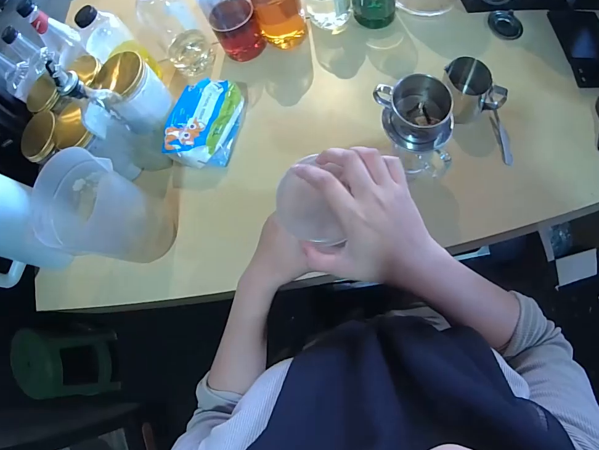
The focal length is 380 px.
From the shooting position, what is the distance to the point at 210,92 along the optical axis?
0.576 metres

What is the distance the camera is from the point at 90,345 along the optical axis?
1427 mm

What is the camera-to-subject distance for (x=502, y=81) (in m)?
0.556

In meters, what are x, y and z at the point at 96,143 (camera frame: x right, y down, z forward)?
(-0.316, -0.119, 0.518)

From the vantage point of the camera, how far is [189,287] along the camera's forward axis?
603mm

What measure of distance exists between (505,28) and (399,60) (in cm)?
24.2

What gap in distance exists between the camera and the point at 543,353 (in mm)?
337

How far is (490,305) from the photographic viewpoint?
0.356 metres

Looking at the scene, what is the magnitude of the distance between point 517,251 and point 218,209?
1.015 metres

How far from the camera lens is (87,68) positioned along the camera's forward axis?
52.9 centimetres

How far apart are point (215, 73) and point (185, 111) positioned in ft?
0.423

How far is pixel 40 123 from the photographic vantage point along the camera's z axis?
1.647ft

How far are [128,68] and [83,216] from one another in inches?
9.35

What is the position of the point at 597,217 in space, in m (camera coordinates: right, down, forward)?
(0.974, 0.006, 0.959)

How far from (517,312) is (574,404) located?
0.140 m

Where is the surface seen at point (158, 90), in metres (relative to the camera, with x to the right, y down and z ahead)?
(-0.232, -0.215, 0.559)

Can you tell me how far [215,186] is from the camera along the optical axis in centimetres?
62.2
